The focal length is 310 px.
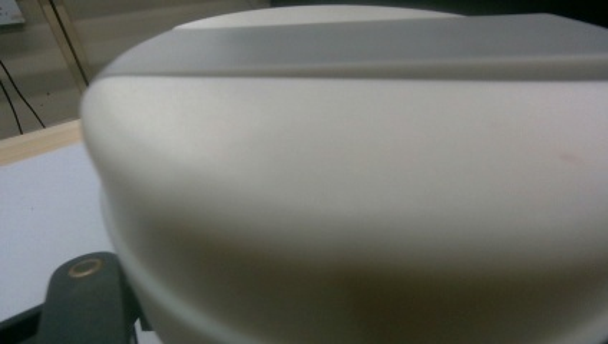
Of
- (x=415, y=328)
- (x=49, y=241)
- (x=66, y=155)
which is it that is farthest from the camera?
(x=66, y=155)

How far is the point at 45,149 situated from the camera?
30.7 cm

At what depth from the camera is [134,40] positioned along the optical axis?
4.114ft

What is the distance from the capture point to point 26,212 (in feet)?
0.675

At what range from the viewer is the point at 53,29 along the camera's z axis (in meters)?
1.062

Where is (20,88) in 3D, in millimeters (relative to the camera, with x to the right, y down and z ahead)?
(-972, -287, 1063)

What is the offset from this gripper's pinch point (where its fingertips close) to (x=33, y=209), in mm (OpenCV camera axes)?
(-193, 19, 96)

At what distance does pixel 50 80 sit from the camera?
1118 mm

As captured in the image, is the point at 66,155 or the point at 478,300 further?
the point at 66,155

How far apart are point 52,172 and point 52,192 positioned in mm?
28

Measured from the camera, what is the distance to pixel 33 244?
18.5cm

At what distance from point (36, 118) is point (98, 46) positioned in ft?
1.131

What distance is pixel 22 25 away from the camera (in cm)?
100.2

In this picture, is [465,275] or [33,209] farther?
[33,209]

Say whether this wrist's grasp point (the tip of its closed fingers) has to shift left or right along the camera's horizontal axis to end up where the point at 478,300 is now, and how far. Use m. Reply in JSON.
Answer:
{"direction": "right", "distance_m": 0.018}

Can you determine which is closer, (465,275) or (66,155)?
(465,275)

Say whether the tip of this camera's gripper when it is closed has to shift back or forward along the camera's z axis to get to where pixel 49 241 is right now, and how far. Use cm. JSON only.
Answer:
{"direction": "forward", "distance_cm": 7.5}

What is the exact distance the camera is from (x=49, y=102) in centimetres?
114.0

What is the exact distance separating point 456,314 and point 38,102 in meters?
1.476

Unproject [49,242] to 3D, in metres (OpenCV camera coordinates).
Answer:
(-0.153, 0.043, 0.186)

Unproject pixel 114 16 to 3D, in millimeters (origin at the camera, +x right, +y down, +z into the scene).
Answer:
(-720, -592, 1175)

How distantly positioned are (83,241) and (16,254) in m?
0.035

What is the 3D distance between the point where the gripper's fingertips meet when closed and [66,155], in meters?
0.257

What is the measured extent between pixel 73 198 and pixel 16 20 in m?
1.173

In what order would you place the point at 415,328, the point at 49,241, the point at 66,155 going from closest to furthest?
the point at 415,328 → the point at 49,241 → the point at 66,155

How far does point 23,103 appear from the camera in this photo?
1.078 meters

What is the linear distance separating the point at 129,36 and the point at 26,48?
0.333 m
